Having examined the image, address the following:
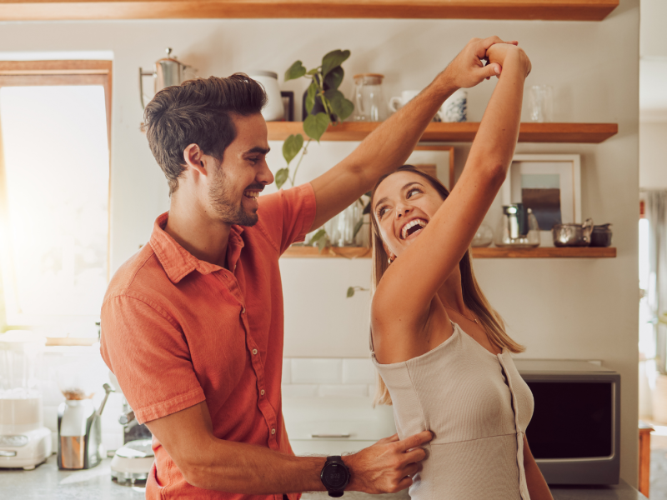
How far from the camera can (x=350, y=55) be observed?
2.21m

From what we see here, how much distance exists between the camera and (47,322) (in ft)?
8.25

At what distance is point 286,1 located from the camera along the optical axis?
6.73ft

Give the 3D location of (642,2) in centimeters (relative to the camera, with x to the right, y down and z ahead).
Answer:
(150, -120, 248)

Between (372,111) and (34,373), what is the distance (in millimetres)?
1833

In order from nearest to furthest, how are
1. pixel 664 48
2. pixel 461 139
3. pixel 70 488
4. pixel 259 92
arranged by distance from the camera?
pixel 259 92, pixel 70 488, pixel 461 139, pixel 664 48

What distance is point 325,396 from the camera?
220 centimetres

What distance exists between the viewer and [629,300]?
2.18 meters

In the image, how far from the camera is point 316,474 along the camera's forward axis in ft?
2.98

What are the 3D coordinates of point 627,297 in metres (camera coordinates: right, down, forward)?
(1.25, 0.20, 2.18)

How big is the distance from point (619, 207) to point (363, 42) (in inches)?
51.8

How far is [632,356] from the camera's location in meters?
2.17

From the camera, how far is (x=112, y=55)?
231cm

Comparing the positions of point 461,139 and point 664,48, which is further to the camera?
point 664,48

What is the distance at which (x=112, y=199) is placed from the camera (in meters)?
2.26

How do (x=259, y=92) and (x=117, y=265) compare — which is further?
(x=117, y=265)

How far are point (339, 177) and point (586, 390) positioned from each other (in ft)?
4.05

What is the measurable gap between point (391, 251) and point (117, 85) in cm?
173

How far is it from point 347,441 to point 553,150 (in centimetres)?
151

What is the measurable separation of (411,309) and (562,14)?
1.90 meters

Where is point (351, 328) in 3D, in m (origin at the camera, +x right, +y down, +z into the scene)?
(0.08, 0.34, 2.23)

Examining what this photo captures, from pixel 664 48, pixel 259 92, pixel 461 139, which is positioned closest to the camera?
pixel 259 92

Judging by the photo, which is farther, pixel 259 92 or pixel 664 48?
pixel 664 48
